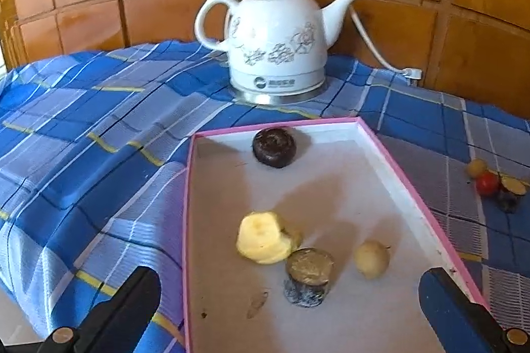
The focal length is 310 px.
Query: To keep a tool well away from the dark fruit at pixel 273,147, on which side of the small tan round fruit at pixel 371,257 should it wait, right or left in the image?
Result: Right
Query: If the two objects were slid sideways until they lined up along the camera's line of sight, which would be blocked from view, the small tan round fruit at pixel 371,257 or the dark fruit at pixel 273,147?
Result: The dark fruit
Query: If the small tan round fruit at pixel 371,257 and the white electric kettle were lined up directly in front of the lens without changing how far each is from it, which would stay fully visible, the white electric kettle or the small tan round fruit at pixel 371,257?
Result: The small tan round fruit
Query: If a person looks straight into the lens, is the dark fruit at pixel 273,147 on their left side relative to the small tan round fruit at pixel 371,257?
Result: No
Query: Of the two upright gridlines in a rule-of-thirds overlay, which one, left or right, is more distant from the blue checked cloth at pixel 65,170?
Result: Right
